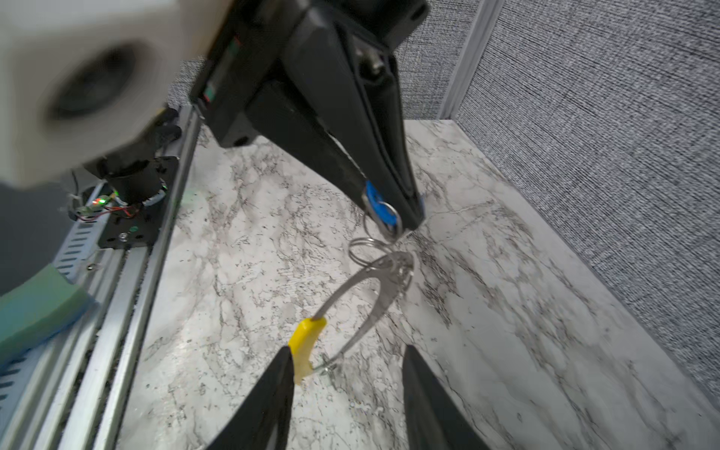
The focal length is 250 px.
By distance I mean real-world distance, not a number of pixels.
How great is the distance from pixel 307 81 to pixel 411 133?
2.177ft

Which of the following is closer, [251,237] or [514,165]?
[251,237]

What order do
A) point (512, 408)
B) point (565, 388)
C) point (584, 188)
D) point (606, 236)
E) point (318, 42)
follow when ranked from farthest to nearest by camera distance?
point (584, 188) → point (606, 236) → point (565, 388) → point (512, 408) → point (318, 42)

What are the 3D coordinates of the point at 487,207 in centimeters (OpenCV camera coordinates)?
(29.4, -1.6, 53.4)

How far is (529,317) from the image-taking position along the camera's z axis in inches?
14.99

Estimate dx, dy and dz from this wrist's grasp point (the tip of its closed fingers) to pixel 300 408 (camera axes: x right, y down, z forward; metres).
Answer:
(-0.052, 0.146, 0.180)

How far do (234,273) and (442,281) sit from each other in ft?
1.044

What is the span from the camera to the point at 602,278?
469mm

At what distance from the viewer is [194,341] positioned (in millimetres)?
304

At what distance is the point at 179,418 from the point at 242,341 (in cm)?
8.3

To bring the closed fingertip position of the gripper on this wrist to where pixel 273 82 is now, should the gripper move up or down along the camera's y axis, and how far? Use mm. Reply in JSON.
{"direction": "up", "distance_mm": 96}

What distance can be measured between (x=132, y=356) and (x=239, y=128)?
0.325 meters

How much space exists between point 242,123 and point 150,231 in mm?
380

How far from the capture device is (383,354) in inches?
12.61

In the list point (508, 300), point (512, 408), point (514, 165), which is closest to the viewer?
point (512, 408)

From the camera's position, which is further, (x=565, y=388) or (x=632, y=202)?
(x=632, y=202)

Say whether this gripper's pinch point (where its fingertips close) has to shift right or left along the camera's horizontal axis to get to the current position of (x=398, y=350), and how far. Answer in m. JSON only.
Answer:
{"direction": "right", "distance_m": 0.066}

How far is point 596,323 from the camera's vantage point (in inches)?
15.26

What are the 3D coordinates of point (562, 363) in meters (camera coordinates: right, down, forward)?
(0.290, 0.188, 0.342)

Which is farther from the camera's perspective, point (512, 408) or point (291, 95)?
point (512, 408)

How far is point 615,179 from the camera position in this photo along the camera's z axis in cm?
45.1

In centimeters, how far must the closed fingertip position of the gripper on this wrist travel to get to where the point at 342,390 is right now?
23.9

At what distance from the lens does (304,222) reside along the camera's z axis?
445 mm

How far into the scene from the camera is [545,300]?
1.320 feet

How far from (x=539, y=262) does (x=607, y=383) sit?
0.177m

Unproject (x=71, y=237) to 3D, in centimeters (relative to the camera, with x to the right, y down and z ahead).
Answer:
(-40.7, 3.0, 36.9)

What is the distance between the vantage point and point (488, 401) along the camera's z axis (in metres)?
0.302
